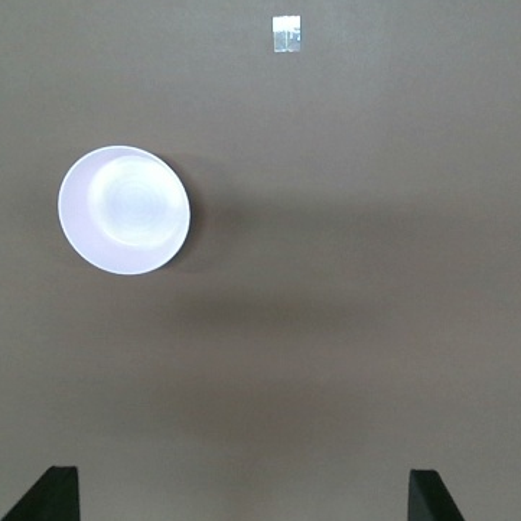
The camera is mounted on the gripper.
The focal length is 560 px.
End effector frame, image vertical: up or down toward the white bowl at (124, 208)? Answer in a sentence.

Shift up, then it points at the white bowl at (124, 208).

70 cm forward along the gripper axis — would that still leave it short of the white bowl at (124, 208)?

No.

hmm, the white bowl at (124, 208)... left of my hand or right? Tell me briefly.

Left, I think.

